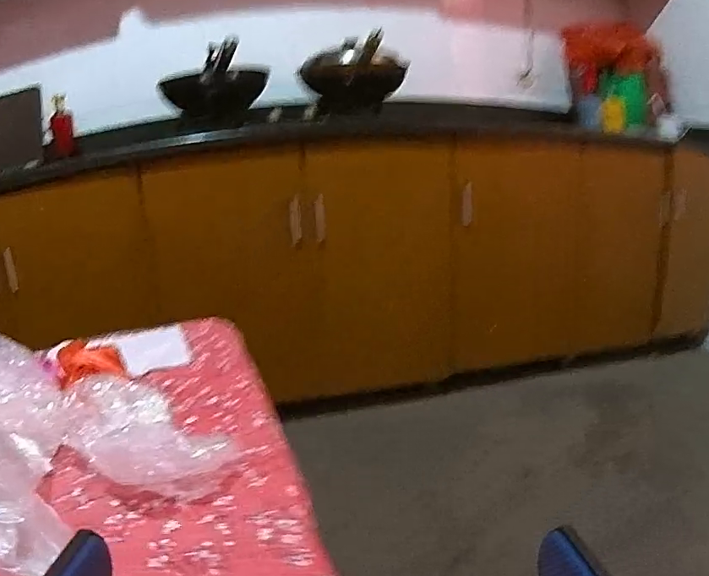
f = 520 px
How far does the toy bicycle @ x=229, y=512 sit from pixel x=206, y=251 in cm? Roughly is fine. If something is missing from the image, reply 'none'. none
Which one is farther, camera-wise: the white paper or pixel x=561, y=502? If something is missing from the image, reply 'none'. Pixel x=561, y=502.
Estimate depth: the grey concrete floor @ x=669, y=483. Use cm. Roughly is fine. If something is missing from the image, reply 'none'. 100 centimeters.
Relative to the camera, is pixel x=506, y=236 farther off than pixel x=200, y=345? Yes.
